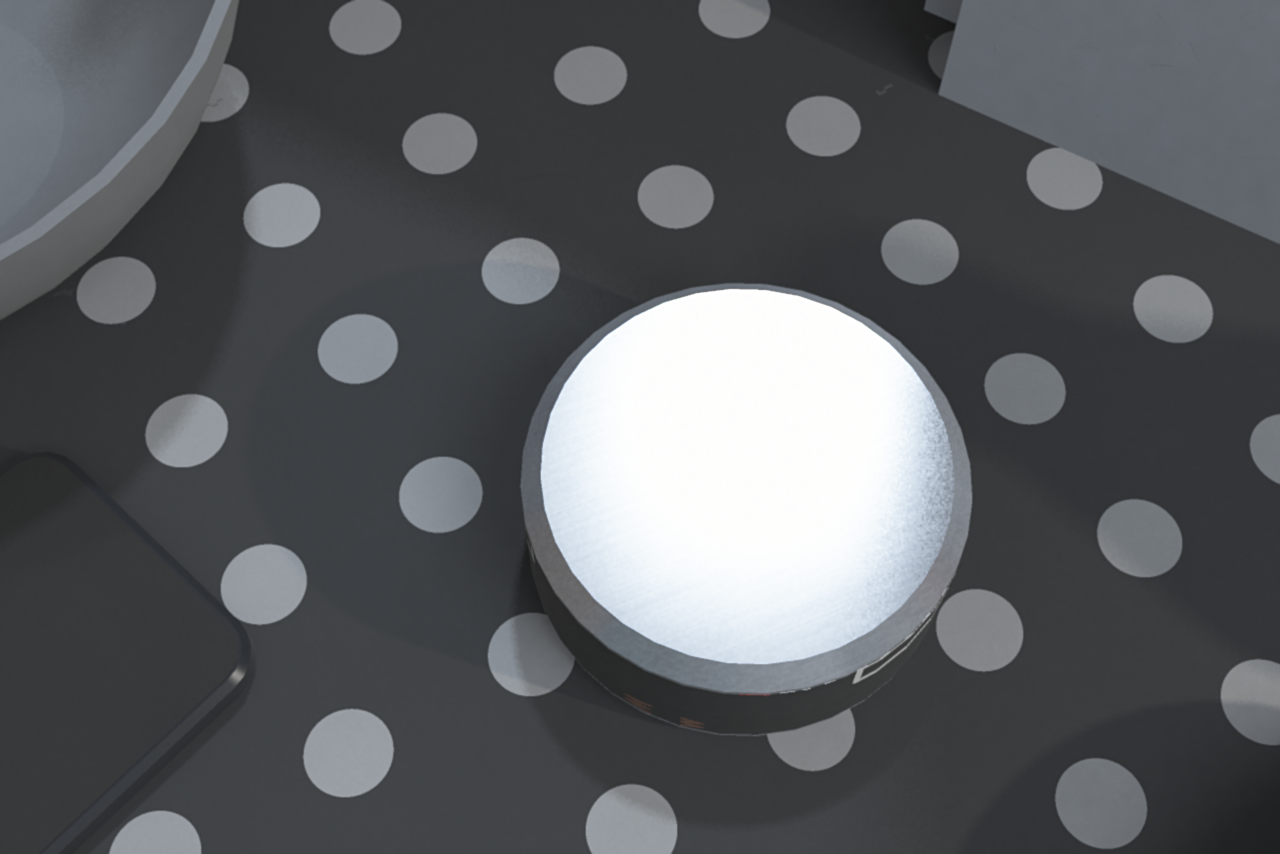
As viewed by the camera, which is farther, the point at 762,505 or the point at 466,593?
the point at 466,593

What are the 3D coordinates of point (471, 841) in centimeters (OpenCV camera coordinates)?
(-3.2, 7.8, 31.0)

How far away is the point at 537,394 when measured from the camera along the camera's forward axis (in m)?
0.352

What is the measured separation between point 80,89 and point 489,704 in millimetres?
178

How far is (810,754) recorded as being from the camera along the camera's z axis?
317 mm

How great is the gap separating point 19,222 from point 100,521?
8.0 centimetres

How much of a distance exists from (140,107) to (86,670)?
0.432 ft

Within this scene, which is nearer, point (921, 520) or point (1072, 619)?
point (921, 520)

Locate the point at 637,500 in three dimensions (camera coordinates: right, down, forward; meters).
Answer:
(0.000, 0.014, 0.303)

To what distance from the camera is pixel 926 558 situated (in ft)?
0.977

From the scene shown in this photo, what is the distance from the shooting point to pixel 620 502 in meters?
0.303

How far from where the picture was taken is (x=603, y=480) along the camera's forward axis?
30.5 centimetres

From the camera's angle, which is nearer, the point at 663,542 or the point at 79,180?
the point at 663,542

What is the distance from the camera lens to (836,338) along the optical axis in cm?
31.8

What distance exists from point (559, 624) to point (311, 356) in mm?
88

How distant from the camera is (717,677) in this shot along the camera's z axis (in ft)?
0.951

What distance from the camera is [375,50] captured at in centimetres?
39.4
